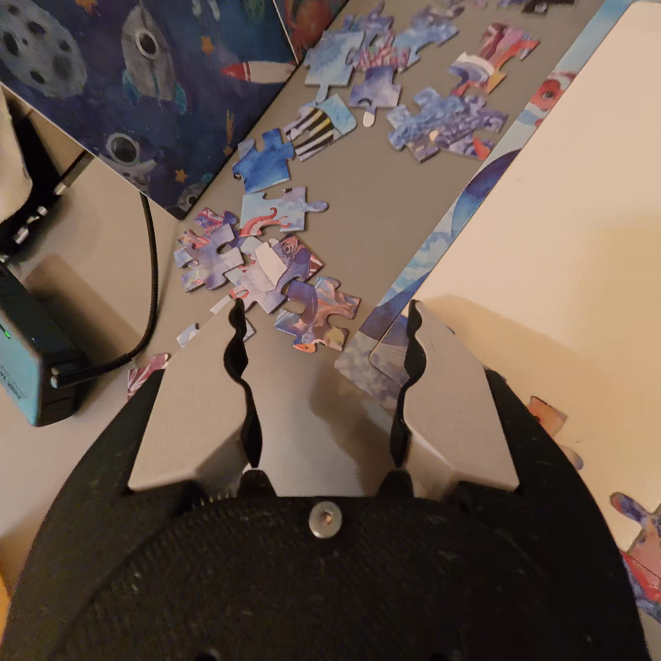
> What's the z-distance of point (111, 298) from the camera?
about 20.6 cm
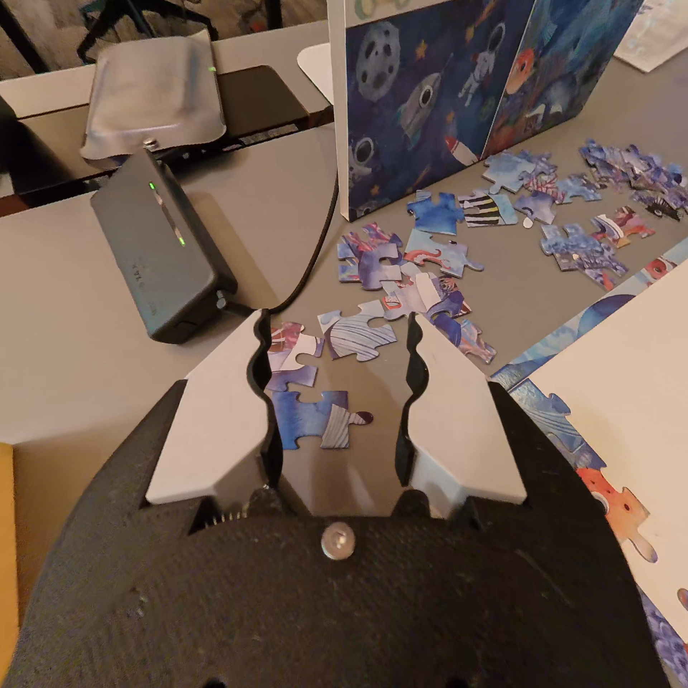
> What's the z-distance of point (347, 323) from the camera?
about 20.1 cm
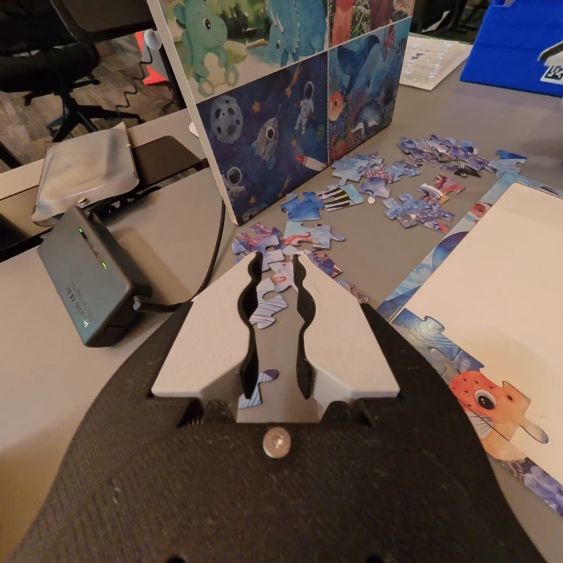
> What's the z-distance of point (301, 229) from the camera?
about 24.8 cm
